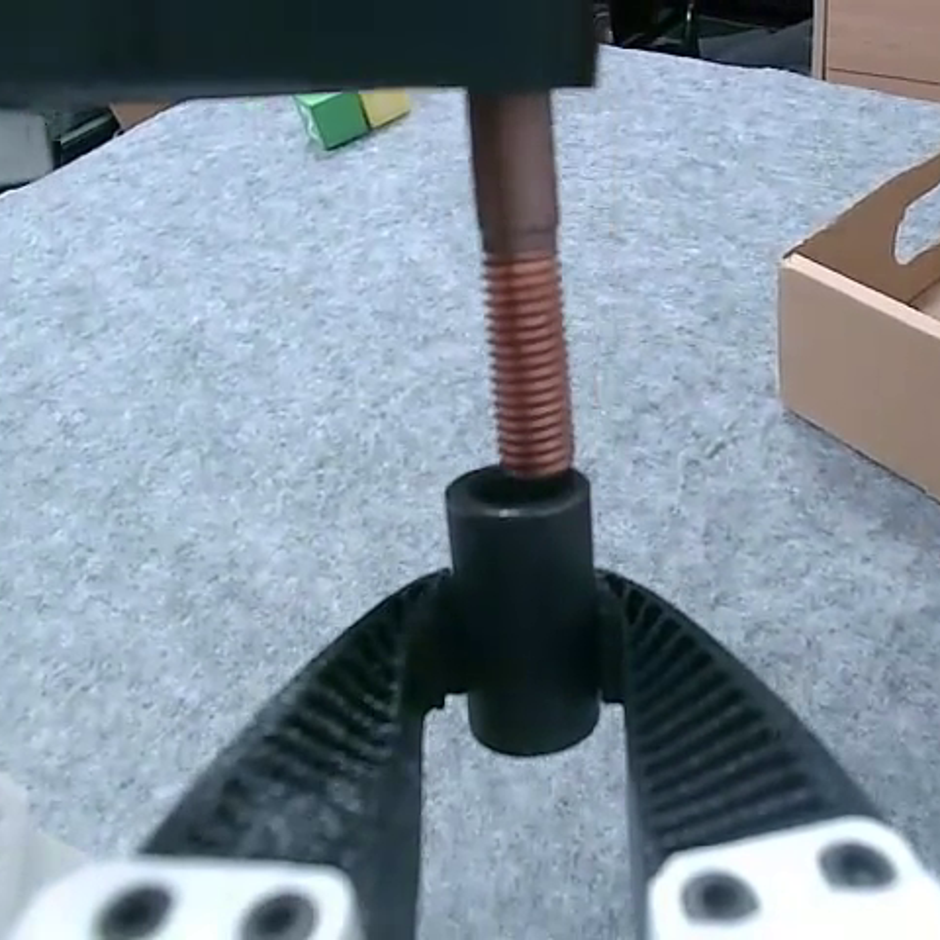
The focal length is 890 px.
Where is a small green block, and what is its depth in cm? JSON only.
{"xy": [333, 118], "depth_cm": 50.0}
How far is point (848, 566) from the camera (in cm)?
26.6
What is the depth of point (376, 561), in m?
0.298
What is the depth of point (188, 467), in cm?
35.0
